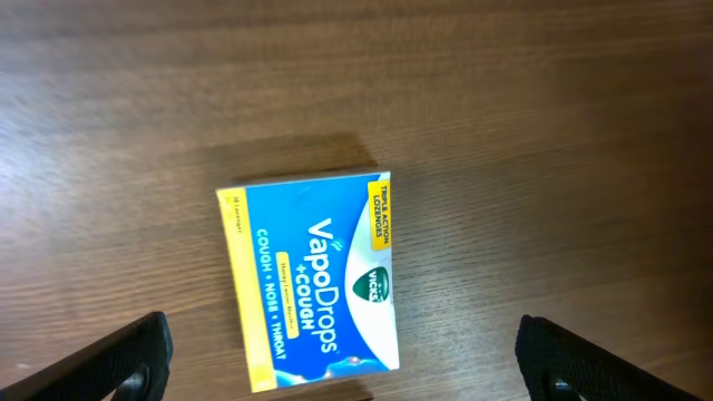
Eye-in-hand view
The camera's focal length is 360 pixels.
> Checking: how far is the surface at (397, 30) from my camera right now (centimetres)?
I'd estimate 19 cm.
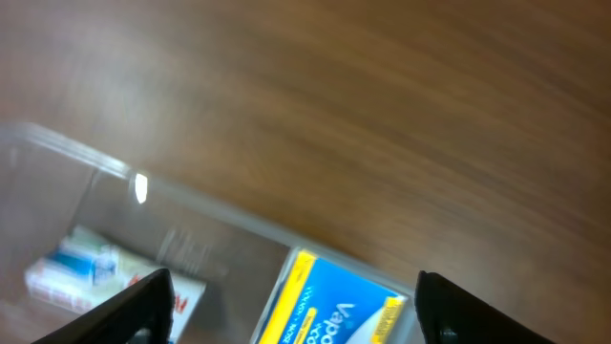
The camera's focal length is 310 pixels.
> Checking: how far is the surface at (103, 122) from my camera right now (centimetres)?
I'd estimate 29 cm.
